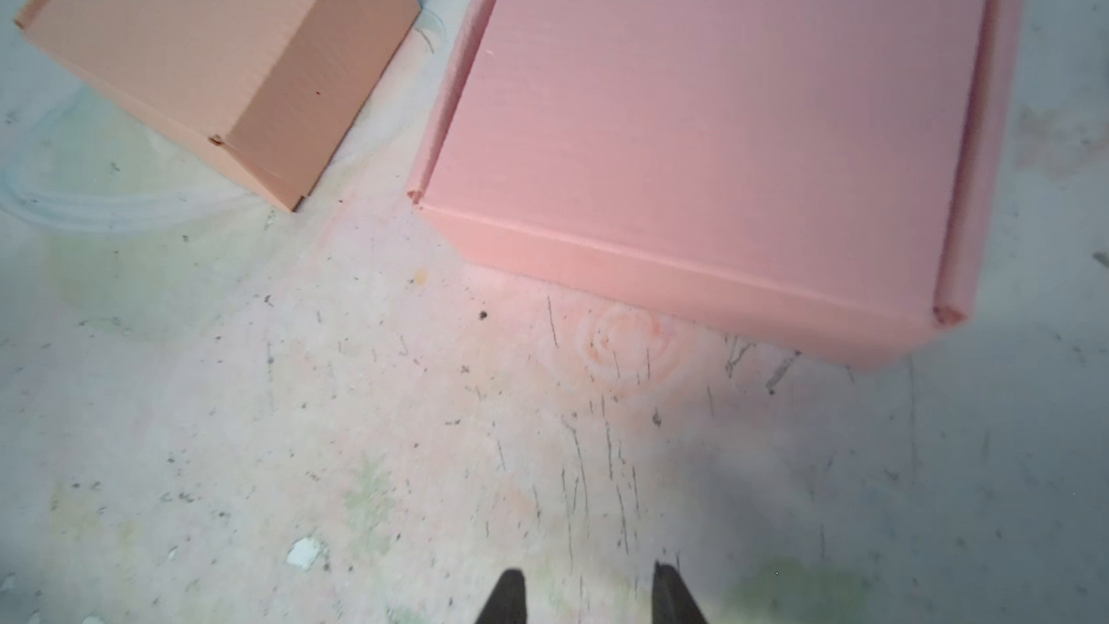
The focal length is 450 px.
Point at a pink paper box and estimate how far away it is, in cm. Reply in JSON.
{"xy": [712, 117], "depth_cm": 12.7}
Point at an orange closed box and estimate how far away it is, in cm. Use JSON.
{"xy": [223, 49], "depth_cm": 17.6}
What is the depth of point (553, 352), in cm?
16.6
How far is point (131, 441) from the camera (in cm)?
19.6
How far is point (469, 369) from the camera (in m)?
0.171
